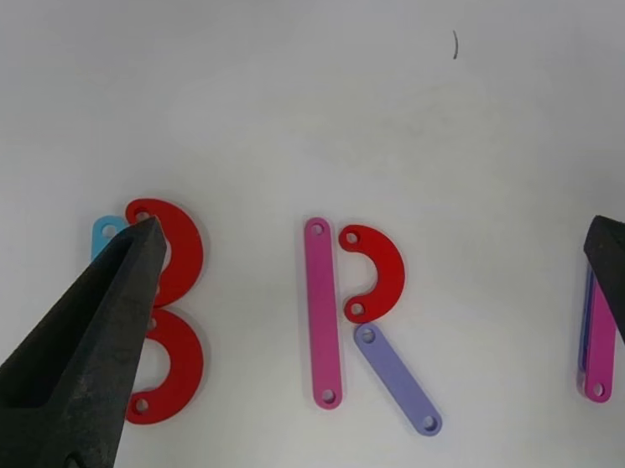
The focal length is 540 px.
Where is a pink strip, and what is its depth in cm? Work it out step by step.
Location: (319, 231)
Opposite edges: (316, 217), (328, 409)
Apparent span = √((328 − 316)² + (409 − 217)²) = 192 px
Physical span ≈ 13.0 cm
Distance from the camera = focal length × physical span ÷ apparent span = 540 × 13.0 ÷ 192 = 36.6 cm
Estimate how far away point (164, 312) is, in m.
0.344
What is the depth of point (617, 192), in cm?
43.7
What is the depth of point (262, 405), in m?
0.349
